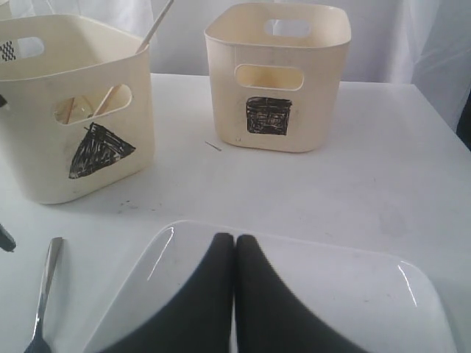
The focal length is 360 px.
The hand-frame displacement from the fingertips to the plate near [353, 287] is 106 mm to the right, 139 mm down and 156 mm forward.
